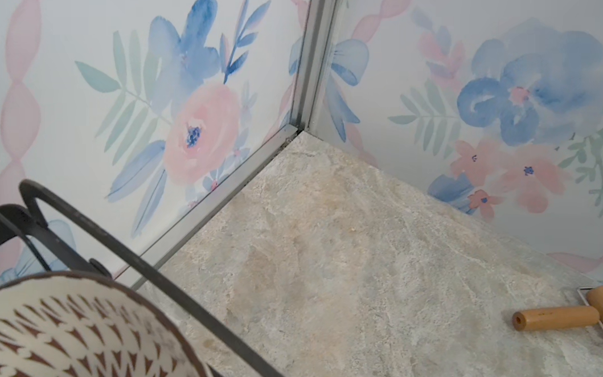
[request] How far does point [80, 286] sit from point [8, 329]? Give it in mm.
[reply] Around 29 millimeters
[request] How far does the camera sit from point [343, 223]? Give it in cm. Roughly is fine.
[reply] Around 53 centimeters
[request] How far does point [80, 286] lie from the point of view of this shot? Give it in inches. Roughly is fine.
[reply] Around 4 inches
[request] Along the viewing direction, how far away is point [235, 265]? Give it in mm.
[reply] Around 445 millimeters
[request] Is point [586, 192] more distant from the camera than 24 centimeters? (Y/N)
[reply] Y
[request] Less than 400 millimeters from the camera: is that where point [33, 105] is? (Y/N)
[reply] Y
